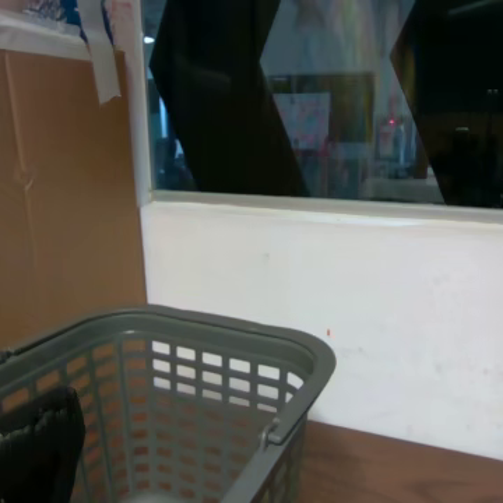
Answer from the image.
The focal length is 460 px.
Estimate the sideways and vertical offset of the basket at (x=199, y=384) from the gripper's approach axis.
left 10.7 centimetres; down 28.8 centimetres
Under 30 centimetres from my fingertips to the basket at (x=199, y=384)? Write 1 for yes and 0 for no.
0
